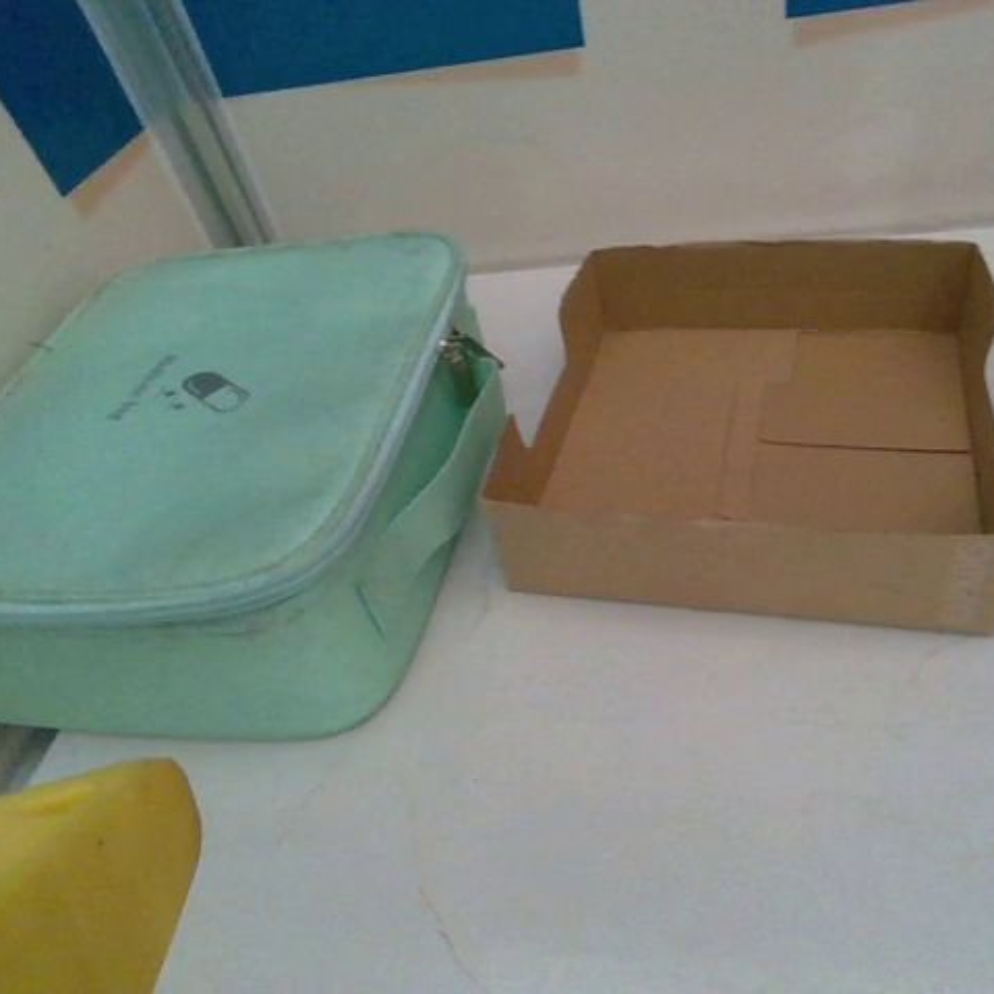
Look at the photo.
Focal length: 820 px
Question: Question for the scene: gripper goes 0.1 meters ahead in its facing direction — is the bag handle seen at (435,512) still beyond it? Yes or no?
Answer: Yes.

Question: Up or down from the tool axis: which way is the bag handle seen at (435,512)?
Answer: down

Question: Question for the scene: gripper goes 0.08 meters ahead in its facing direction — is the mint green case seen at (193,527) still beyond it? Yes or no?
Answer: Yes.

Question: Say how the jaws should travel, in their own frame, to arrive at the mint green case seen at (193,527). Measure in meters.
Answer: 0.150 to the left, 0.069 down, 0.197 forward

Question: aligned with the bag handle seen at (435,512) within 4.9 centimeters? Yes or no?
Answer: No.

